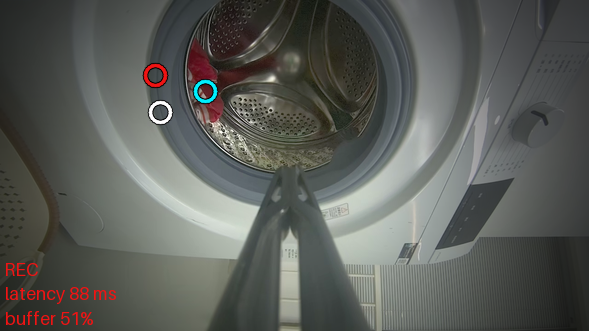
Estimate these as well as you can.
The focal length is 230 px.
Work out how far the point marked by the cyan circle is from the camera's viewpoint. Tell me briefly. Somewhere near 41.6 cm.
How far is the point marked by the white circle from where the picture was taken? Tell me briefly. 31.6 cm.
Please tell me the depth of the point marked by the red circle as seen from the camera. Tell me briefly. Around 28.8 cm.
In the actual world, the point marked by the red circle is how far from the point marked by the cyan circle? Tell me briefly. Close to 12.9 cm.
